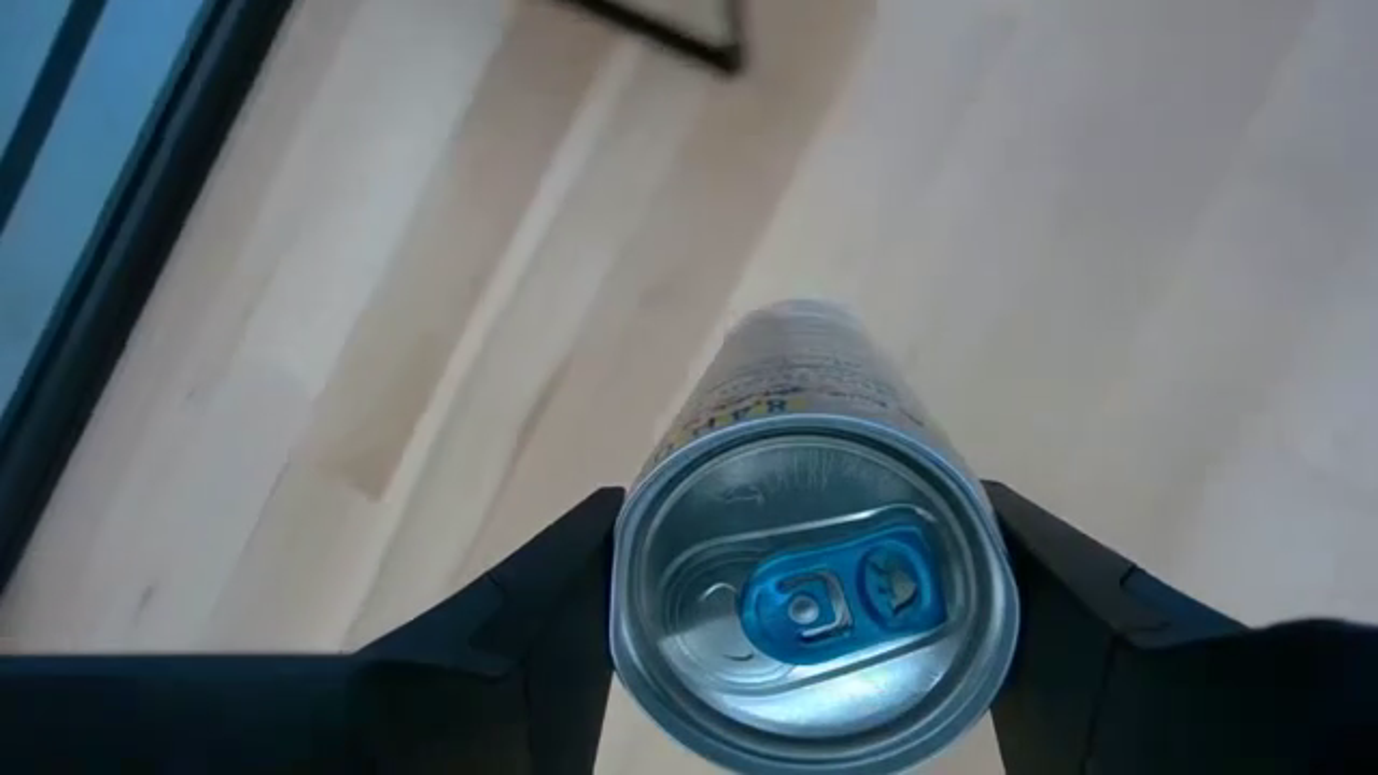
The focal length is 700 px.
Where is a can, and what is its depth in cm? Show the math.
Position in the image: (814, 623)
Opposite edges: (631, 694), (954, 450)
Apparent size = sqrt((954 - 631)^2 + (694 - 450)^2) = 405 px
Actual size ≈ 5.0 cm
Distance = focal length * actual size / apparent size = 700 * 5.0 / 405 = 8.6 cm
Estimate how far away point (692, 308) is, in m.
0.282
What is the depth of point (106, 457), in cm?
32.0
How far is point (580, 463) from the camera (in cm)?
28.7
